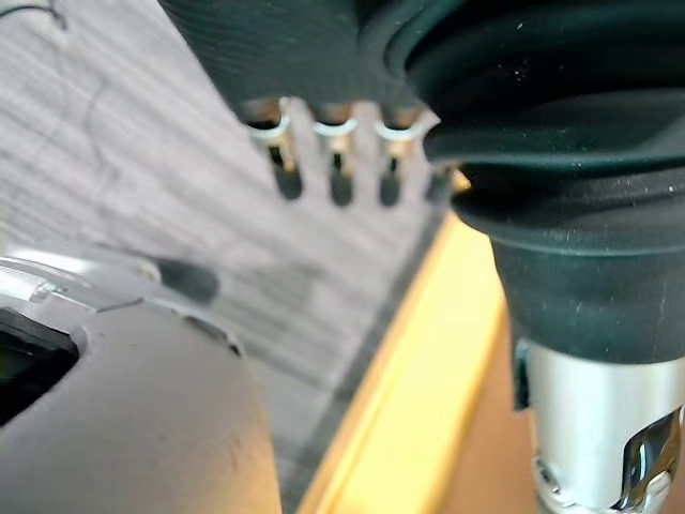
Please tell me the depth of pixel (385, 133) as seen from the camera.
Around 14.6 centimeters

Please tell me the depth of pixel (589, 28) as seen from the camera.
Around 4.6 centimeters

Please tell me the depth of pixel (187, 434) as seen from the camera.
Around 11.9 centimeters

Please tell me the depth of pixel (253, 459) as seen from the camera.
Around 13.3 centimeters

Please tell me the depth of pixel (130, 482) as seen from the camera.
Around 9.2 centimeters

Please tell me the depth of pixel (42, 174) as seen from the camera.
Around 46.2 centimeters

